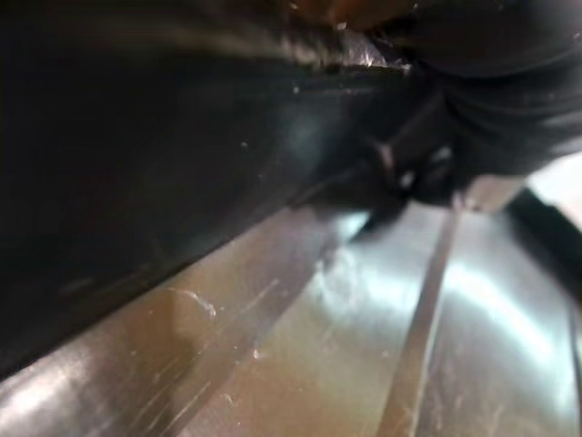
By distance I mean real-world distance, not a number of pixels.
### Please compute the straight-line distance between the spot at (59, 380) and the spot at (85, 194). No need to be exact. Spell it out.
two inches

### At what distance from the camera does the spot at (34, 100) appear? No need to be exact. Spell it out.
three inches

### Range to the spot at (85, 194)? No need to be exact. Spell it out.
three inches

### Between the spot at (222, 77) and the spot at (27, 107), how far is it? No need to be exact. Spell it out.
two inches

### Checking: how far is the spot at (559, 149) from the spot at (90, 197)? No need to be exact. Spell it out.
seven inches

